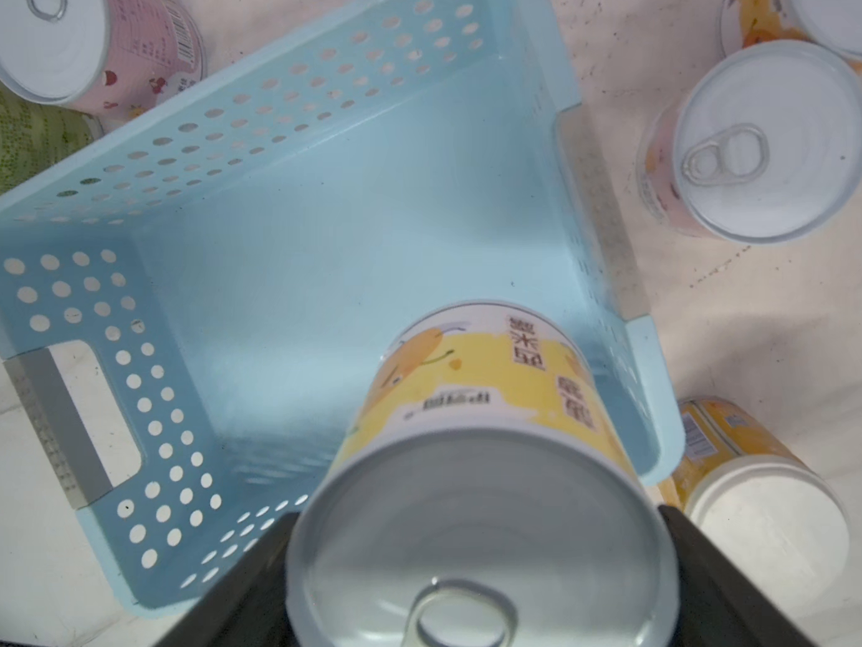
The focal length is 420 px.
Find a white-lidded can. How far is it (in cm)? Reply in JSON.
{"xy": [754, 154], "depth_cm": 17.5}
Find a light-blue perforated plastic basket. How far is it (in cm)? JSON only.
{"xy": [343, 190], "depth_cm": 25.8}
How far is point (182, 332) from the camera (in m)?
0.286
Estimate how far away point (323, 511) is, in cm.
7.7
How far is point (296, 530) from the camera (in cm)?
7.8
